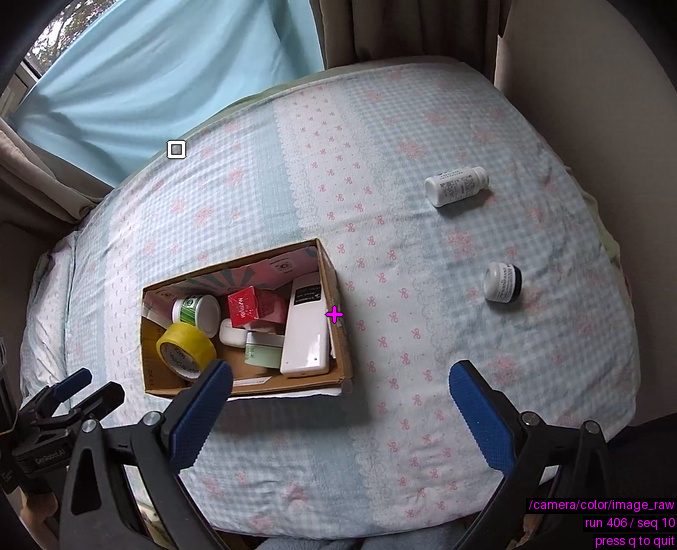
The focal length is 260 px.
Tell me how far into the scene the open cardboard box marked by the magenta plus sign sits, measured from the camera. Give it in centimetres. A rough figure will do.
28 centimeters
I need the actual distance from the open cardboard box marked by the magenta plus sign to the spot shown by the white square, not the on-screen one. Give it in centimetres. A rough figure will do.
69 centimeters
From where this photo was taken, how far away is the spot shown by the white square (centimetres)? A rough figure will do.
56 centimeters
